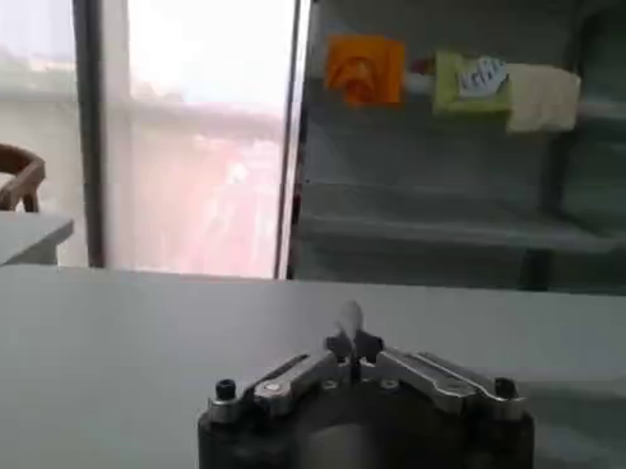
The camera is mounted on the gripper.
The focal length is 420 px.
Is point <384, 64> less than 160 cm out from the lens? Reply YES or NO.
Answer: YES
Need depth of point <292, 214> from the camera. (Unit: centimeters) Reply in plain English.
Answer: The range from the camera to point <292, 214> is 93.9 cm.
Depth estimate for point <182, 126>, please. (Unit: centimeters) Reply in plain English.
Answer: Point <182, 126> sits 152.6 cm from the camera.
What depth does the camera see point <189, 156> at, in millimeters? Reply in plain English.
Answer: The z-distance from the camera to point <189, 156> is 1554 mm.
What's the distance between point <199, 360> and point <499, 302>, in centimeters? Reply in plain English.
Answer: The straight-line distance between point <199, 360> and point <499, 302> is 36.6 cm.
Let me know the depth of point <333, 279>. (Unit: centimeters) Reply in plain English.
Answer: The depth of point <333, 279> is 147.2 cm.
